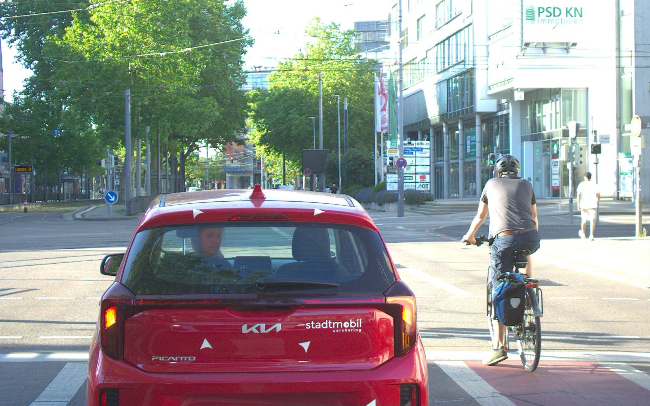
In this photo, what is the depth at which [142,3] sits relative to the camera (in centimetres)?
6207

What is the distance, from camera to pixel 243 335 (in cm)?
513

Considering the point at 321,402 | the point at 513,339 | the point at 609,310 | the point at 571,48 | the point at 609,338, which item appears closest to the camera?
the point at 321,402

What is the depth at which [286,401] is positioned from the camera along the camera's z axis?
5.10 metres

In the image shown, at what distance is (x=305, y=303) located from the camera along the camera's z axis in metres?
5.13

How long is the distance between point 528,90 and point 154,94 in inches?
836

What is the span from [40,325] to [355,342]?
7.99 metres

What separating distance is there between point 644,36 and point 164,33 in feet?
84.5

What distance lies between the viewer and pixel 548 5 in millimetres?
65989

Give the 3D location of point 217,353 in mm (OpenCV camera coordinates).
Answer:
(-463, 674, 5102)

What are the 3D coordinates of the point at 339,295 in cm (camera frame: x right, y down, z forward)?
(7, 43, 516)

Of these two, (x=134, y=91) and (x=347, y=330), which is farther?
(x=134, y=91)

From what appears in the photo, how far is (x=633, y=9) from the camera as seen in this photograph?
63.8 metres

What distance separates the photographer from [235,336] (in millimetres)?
5101

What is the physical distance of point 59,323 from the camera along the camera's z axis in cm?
1258

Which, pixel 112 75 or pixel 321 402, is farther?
pixel 112 75

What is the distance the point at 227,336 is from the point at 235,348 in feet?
0.21

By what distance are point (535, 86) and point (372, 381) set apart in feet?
206

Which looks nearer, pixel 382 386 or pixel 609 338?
pixel 382 386

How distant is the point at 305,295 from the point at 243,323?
31 cm

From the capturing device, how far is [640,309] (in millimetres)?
14832

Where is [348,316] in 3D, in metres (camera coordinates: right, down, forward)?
(0.12, 0.52, 5.16)

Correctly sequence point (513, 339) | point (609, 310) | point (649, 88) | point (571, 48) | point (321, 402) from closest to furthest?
1. point (321, 402)
2. point (513, 339)
3. point (609, 310)
4. point (649, 88)
5. point (571, 48)
